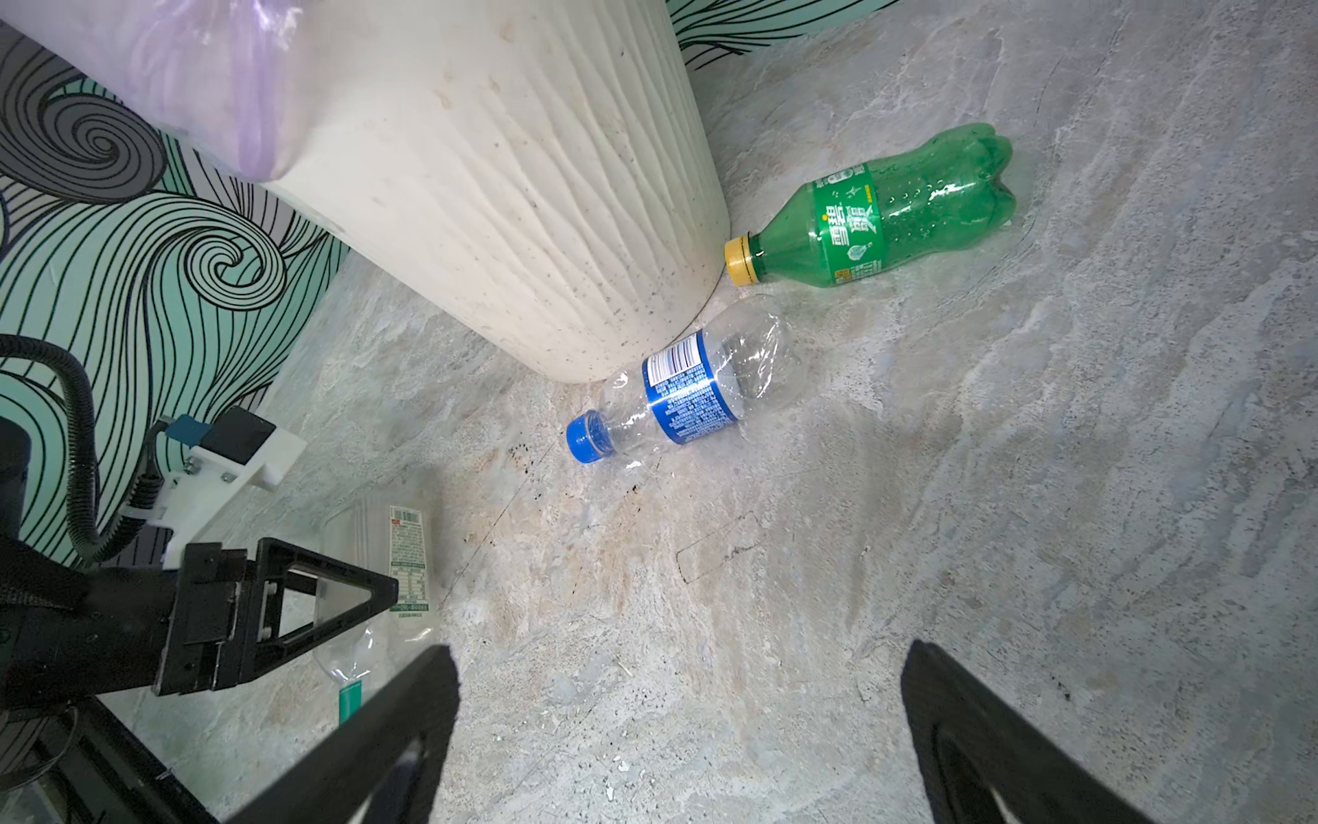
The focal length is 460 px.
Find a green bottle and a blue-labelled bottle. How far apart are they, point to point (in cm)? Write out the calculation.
Green bottle: pixel (913, 204), depth: about 25.4 cm
Blue-labelled bottle: pixel (725, 375), depth: about 25.7 cm
Difference across the image: about 13.4 cm
Depth difference = 25.7 - 25.4 = 0.3 cm
Total distance = sqrt(difference across the image^2 + depth difference^2) = sqrt(13.4^2 + 0.3^2) = 13.4 cm
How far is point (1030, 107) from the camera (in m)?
0.309
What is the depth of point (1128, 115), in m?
0.279
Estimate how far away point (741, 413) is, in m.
0.272
